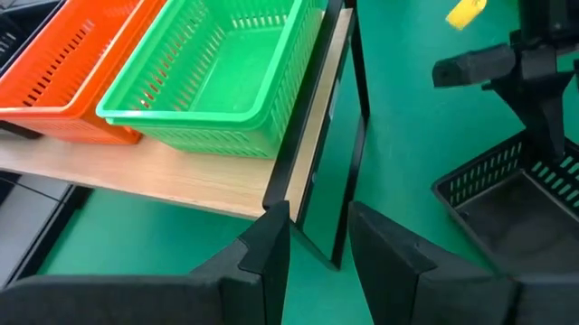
How deep is the black basket located at <509, 194> relative to the fingertips, in the gripper's pointing direction?
15.9 centimeters

How far off are the gripper fingertips from the orange basket located at <57, 80>?
29.6 centimeters

does the gripper need to shift left to line up with the black basket located at <509, 194>
Reply YES or NO.
NO

how far is the green basket located at <204, 89> off the gripper centerline, left or right?
8.8 centimeters left

